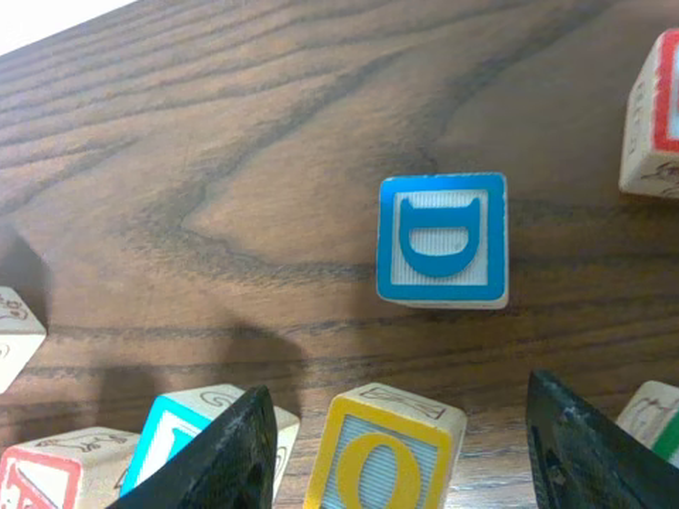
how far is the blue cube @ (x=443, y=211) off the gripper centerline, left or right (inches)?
0.5 inches right

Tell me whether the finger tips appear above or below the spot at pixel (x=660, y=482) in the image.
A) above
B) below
A) above

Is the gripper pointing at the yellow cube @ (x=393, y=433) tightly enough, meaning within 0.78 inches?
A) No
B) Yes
B) Yes

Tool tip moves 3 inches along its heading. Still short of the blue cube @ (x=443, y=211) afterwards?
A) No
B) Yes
A) No

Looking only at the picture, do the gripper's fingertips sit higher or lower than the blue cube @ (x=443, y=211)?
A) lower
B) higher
A) lower

